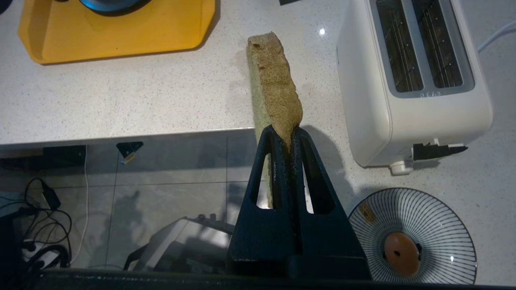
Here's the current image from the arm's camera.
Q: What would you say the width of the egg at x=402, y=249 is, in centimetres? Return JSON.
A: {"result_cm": 4.4}
